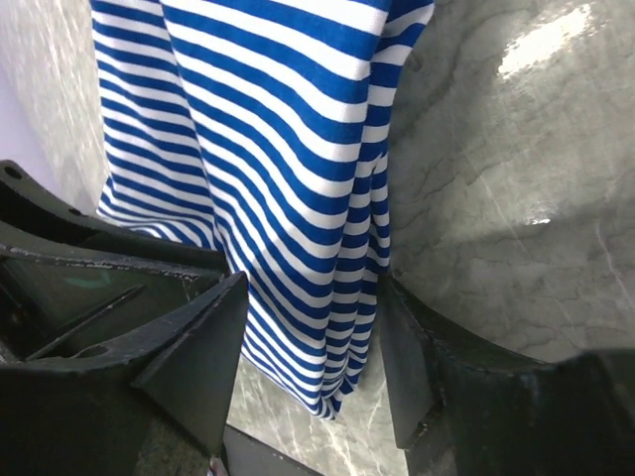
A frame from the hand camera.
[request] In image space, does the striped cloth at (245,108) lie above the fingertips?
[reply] yes
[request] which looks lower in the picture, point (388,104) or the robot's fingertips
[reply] the robot's fingertips
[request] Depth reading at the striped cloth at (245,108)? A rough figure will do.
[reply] 0.11 m
